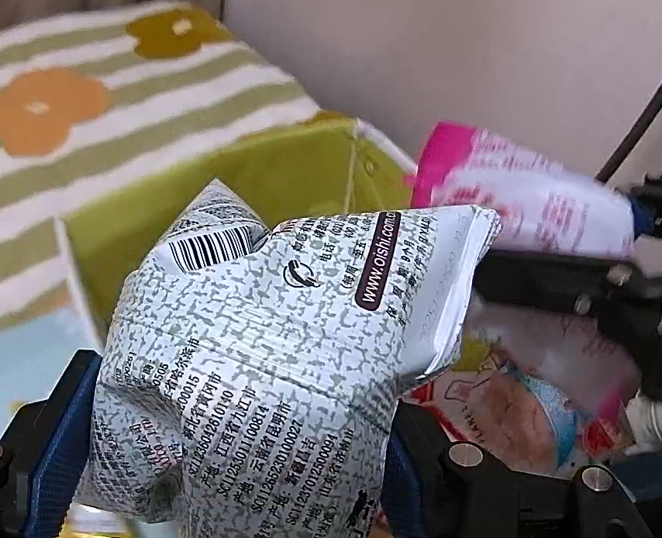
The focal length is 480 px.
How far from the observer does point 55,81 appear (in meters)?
0.836

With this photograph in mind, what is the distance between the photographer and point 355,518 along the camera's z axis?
96 millimetres

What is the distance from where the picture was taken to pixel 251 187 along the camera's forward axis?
1.242ft

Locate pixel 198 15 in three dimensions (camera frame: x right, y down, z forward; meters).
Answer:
(-0.330, -0.680, 1.111)

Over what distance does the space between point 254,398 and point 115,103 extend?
36.45 inches

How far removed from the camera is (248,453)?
0.289 ft

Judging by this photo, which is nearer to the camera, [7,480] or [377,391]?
[7,480]

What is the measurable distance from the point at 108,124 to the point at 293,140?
0.592m

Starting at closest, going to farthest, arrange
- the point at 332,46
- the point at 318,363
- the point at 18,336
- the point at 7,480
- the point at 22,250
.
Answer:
the point at 7,480, the point at 318,363, the point at 18,336, the point at 22,250, the point at 332,46

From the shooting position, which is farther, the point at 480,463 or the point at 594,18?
the point at 594,18

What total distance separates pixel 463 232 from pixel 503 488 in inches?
2.51

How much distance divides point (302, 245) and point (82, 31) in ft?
3.899

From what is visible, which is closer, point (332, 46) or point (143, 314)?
point (143, 314)

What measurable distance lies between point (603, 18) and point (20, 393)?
0.936 metres

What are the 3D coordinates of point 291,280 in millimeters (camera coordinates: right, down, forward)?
(-9, 2, 104)

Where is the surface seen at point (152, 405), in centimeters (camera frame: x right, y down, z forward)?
(-3.7, 3.0, 9.4)

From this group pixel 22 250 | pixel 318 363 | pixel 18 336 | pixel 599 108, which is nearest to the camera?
pixel 318 363

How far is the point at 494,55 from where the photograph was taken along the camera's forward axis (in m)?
0.814

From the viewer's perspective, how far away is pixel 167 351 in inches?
3.63

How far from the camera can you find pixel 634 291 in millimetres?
149

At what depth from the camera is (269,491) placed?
90 millimetres

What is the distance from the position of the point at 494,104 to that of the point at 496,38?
0.129 meters

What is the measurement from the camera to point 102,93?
84.8 cm
